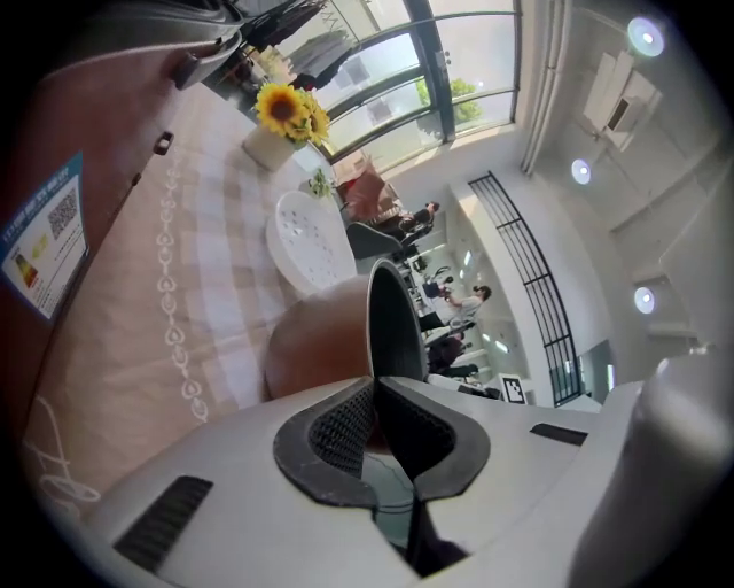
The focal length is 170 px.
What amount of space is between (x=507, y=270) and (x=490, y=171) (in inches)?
114.37

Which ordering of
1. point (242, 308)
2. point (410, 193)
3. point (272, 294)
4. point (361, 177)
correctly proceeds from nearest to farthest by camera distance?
point (242, 308)
point (272, 294)
point (361, 177)
point (410, 193)

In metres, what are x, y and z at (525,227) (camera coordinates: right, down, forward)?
(3.790, -1.633, 3.369)

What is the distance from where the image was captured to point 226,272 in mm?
175

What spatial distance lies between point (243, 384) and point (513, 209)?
217.85 inches

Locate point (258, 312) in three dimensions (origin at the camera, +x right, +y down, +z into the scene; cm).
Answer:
(-14.9, 2.5, 20.2)

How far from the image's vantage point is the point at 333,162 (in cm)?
298.8

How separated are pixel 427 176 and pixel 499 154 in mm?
2128

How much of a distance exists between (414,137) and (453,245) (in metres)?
4.779

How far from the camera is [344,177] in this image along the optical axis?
2451mm

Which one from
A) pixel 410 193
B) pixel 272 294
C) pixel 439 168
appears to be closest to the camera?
pixel 272 294

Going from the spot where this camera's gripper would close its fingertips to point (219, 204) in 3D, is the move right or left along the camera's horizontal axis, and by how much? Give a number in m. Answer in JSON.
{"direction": "left", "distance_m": 0.222}

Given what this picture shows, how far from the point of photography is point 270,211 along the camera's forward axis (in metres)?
0.270

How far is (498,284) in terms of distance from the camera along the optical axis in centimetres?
373.1

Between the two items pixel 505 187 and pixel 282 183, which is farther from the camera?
pixel 505 187

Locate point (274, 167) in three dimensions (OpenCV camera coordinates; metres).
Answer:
(-0.202, -0.259, 0.282)

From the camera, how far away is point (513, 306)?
3390mm

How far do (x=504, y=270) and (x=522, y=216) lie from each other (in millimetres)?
1587

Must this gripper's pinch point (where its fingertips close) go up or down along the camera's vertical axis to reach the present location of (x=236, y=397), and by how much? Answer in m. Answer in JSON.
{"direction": "down", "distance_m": 0.056}

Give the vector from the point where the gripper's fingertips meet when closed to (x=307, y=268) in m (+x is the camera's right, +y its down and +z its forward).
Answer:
(-0.135, -0.103, 0.214)

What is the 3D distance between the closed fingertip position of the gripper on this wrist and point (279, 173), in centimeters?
44.5

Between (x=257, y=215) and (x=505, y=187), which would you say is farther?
(x=505, y=187)

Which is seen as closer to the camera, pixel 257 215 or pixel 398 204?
pixel 257 215

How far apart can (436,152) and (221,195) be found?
4.564 metres

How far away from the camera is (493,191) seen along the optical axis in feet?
12.402

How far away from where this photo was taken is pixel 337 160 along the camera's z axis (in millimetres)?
2966

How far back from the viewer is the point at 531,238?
10.864 ft
